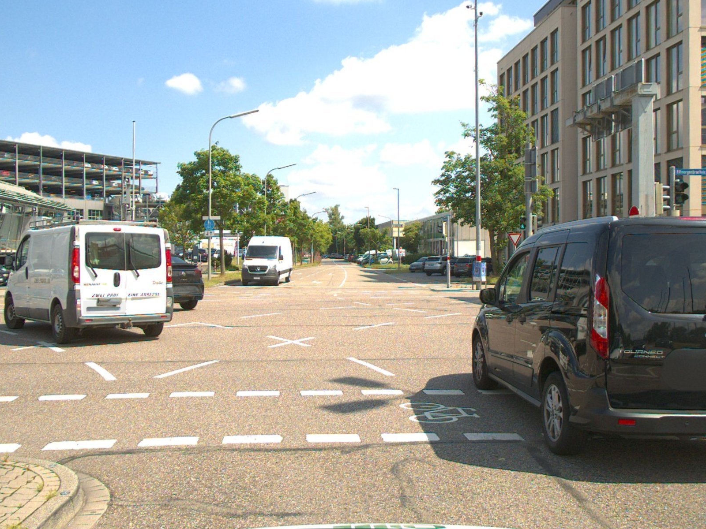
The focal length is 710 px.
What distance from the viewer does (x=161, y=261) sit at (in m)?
12.7

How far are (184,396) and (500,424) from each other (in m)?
3.43

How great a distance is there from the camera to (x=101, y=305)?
11792 mm

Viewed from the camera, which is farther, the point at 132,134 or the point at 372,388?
the point at 132,134

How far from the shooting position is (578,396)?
5460 millimetres

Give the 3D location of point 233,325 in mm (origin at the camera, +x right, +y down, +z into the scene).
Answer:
(-2525, 1217, 15015)

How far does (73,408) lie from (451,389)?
409cm

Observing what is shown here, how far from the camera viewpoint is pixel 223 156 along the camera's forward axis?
1704 inches

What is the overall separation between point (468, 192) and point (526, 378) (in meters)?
41.9

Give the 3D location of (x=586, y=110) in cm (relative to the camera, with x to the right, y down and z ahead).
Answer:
(759, -477, 2318)

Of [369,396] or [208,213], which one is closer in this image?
[369,396]

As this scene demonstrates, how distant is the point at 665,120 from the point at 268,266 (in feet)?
92.7

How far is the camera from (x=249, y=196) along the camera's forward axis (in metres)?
42.6

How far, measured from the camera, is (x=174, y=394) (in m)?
7.86

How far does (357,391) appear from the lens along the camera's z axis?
8145 mm

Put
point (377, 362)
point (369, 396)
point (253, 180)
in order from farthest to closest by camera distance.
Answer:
1. point (253, 180)
2. point (377, 362)
3. point (369, 396)

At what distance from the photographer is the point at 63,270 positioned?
39.1 ft

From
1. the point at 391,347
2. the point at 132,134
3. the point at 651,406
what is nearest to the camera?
the point at 651,406

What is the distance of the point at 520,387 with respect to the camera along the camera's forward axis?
23.6 feet

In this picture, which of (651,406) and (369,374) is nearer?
(651,406)

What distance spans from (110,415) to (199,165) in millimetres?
37395

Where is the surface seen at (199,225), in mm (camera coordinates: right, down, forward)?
(-9683, -2382, 45008)

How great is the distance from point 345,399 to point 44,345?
665cm
